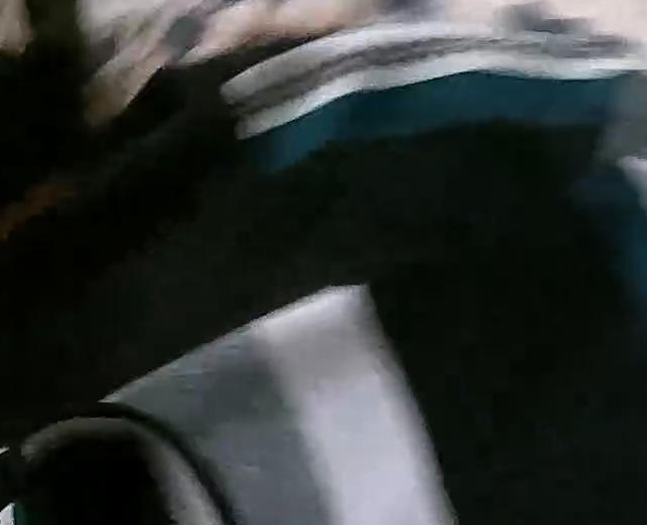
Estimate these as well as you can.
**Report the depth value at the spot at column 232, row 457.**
About 15.2 cm.

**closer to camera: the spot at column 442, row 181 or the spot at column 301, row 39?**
The spot at column 442, row 181.

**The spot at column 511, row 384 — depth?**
About 14.5 cm.

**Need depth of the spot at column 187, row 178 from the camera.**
About 18.9 cm.

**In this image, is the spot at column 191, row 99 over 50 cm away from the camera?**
No.

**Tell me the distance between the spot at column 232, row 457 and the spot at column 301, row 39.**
About 13.7 cm.

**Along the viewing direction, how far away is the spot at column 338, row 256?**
About 16.8 cm.

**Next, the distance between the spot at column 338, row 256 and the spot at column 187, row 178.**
About 5.6 cm.

